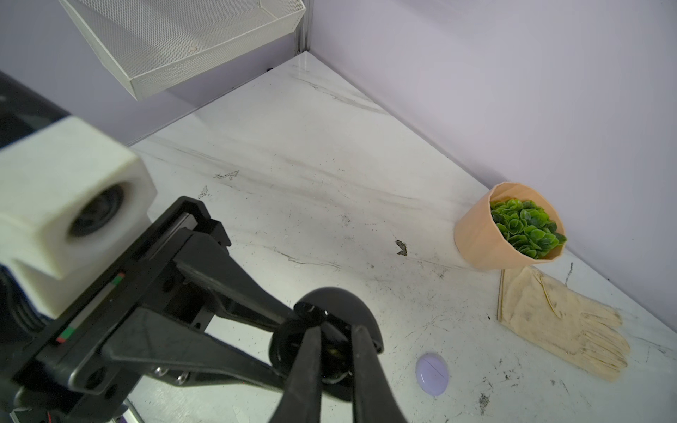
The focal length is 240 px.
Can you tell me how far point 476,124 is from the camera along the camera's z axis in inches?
21.12

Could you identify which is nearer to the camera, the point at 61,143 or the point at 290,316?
the point at 61,143

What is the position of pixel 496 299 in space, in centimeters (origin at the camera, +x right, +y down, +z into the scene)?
(31.2, 17.1, 45.5)

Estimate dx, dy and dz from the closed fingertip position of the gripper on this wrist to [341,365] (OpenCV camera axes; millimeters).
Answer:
(4, 11, 3)

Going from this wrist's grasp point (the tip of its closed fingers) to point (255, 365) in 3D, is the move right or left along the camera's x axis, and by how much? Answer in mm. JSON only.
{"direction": "left", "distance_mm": 35}

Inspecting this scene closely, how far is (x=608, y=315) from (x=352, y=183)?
1.833ft

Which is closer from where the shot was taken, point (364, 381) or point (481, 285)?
point (364, 381)

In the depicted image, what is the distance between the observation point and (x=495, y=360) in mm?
408

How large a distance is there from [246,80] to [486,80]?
0.556 meters

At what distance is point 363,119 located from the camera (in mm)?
610

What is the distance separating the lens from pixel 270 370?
0.110m

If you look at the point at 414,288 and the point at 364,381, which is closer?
the point at 364,381

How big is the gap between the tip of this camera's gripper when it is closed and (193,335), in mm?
64

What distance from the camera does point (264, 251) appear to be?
0.424 metres

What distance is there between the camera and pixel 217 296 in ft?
0.453

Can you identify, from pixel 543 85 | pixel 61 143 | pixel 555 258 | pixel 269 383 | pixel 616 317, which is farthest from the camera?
pixel 616 317

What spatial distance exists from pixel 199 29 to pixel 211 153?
215 millimetres

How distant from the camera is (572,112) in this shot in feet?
1.370

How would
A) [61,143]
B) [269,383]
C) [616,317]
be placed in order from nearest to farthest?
1. [61,143]
2. [269,383]
3. [616,317]

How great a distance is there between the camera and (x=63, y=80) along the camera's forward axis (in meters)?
0.367

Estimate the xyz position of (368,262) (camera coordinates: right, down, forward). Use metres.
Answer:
(0.063, 0.102, 0.447)

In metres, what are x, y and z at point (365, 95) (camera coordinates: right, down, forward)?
(0.084, -0.279, 0.650)

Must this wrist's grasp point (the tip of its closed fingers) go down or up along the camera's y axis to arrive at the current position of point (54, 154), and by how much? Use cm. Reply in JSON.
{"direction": "up", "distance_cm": 6.2}

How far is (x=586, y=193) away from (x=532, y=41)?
299mm

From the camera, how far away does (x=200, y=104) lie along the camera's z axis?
55.5cm

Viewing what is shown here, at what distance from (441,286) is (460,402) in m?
0.164

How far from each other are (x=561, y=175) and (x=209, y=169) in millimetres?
714
